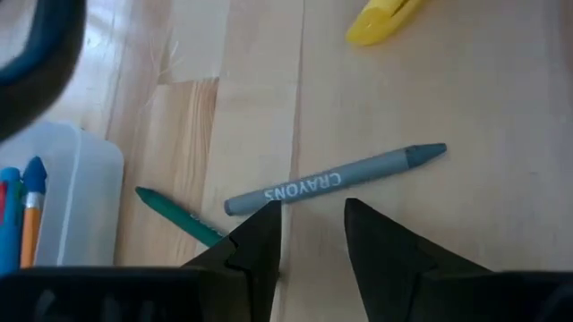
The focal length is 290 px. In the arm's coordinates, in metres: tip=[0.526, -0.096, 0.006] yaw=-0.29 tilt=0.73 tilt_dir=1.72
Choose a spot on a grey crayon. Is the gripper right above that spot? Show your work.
Grey crayon: pixel (336, 179)
Where the gripper would land: (317, 215)
Error right in the image ≈ 0.009 m
Error up in the image ≈ 0.013 m
Image right, in the arm's axes = (cos(yaw), sin(yaw)) = (cos(-0.29), sin(-0.29)) = (0.958, -0.286)
Image up, in the arm's axes = (-sin(yaw), cos(yaw)) = (0.286, 0.958)
Move = error right · image right + error up · image up = 0.009 · (0.958, -0.286) + 0.013 · (0.286, 0.958) = (0.012, 0.010) m
Goal = tip + move = (0.526, -0.096) + (0.012, 0.010) = (0.538, -0.086) m
Distance to move = √(0.012² + 0.010²) = 0.016 m
Lined up (within 0.02 m)? 0.016 < 0.02, so yes
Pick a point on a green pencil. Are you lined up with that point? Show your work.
Green pencil: pixel (179, 216)
Where the gripper would land: (317, 215)
Error right in the image ≈ -0.063 m
Error up in the image ≈ 0.002 m
Image right, in the arm's axes = (cos(yaw), sin(yaw)) = (cos(-0.29), sin(-0.29)) = (0.958, -0.286)
Image up, in the arm's axes = (-sin(yaw), cos(yaw)) = (0.286, 0.958)
Move = error right · image right + error up · image up = -0.063 · (0.958, -0.286) + 0.002 · (0.286, 0.958) = (-0.060, 0.020) m
Goal = tip + move = (0.526, -0.096) + (-0.060, 0.020) = (0.466, -0.076) m
Distance to move = √((-0.060)² + 0.020²) = 0.063 m
Lined up (within 0.02 m)? 0.063 ≥ 0.02, so no
